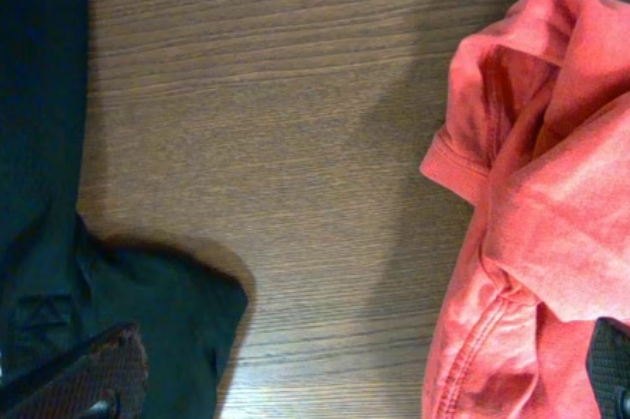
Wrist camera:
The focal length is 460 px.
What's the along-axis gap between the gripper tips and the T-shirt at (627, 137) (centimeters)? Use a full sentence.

The remaining forward travel before the fingers are even with the T-shirt at (627, 137) is 9.0 cm.

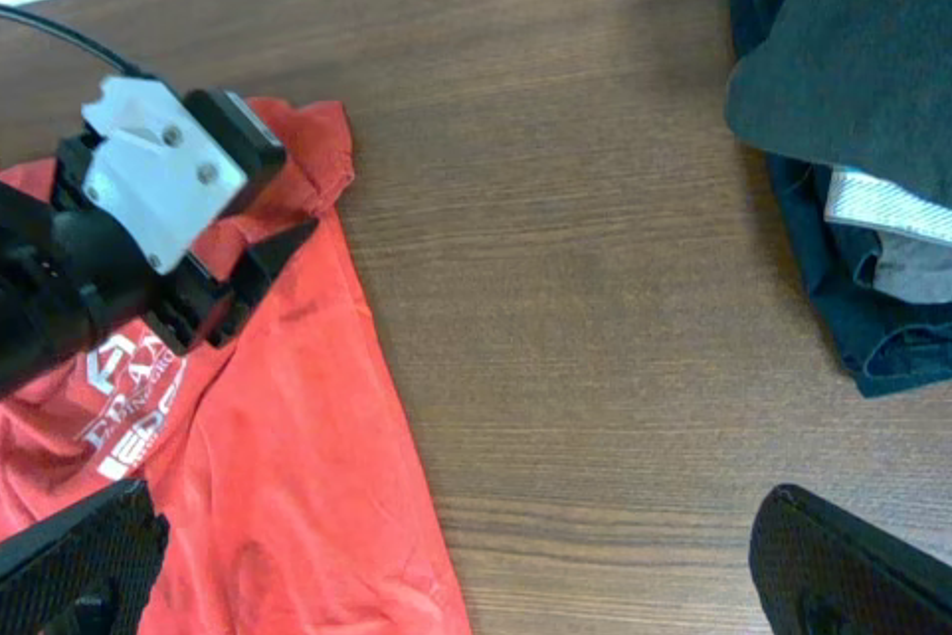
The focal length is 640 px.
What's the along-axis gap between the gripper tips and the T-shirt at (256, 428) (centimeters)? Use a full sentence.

The remaining forward travel before the fingers are even with the T-shirt at (256, 428) is 25.3 cm.

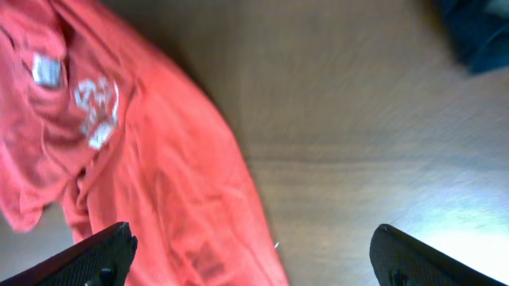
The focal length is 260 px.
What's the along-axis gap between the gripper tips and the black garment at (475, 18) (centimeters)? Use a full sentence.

The remaining forward travel before the fingers are even with the black garment at (475, 18) is 14.5 cm.

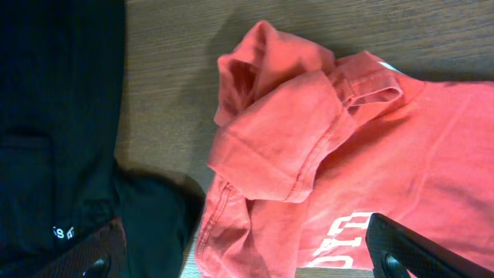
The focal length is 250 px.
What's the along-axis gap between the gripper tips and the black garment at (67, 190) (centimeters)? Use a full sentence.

The remaining forward travel before the fingers are even with the black garment at (67, 190) is 16.4 cm.

